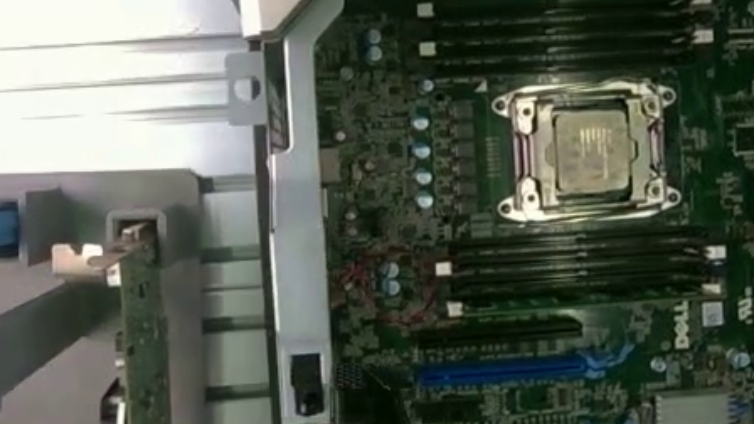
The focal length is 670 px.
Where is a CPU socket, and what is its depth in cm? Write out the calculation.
Pixel: (589, 140)
Endpoints: (516, 154), (664, 147)
Size in the image = √((664 - 516)² + (154 - 147)²) = 148 px
Physical size ≈ 8.1 cm
Depth = focal length × physical size / size in the image = 670 × 8.1 / 148 = 36.7 cm
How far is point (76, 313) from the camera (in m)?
0.354
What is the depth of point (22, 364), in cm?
27.5
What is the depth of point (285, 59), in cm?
22.2
